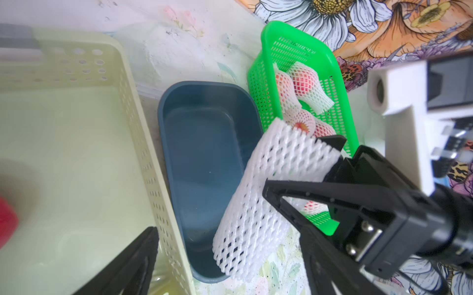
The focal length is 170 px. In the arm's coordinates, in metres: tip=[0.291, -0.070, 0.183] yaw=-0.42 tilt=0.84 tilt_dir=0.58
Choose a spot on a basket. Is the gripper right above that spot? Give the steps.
Basket: at (73, 121)
Where the gripper would land: (179, 207)
Offset right in the picture ~ -0.120 m
Offset up in the picture ~ 0.095 m
Picture right, in the arm's axes = (cos(yaw), sin(yaw)) = (cos(-0.42), sin(-0.42)) = (0.913, -0.408)
Picture up, in the arm's axes = (-sin(yaw), cos(yaw)) = (0.408, 0.913)
Move = offset right * picture right + offset up * picture up = -0.120 * (0.913, -0.408) + 0.095 * (0.408, 0.913) = (-0.071, 0.136) m
Target = tip + move = (0.291, -0.070) + (-0.071, 0.136) = (0.220, 0.066) m
Length of the move = sqrt((-0.071)**2 + 0.136**2) = 0.153 m
Lined up (within 0.02 m)? 0.153 >= 0.02, so no
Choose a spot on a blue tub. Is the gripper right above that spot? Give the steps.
Blue tub: at (211, 129)
Where the gripper would land: (179, 207)
Offset right in the picture ~ 0.064 m
Offset up in the picture ~ 0.114 m
Picture right, in the arm's axes = (cos(yaw), sin(yaw)) = (cos(-0.42), sin(-0.42)) = (0.913, -0.408)
Picture up, in the arm's axes = (-sin(yaw), cos(yaw)) = (0.408, 0.913)
Move = offset right * picture right + offset up * picture up = 0.064 * (0.913, -0.408) + 0.114 * (0.408, 0.913) = (0.105, 0.078) m
Target = tip + move = (0.291, -0.070) + (0.105, 0.078) = (0.396, 0.008) m
Length of the move = sqrt(0.105**2 + 0.078**2) = 0.131 m
Lined up (within 0.02 m)? 0.131 >= 0.02, so no
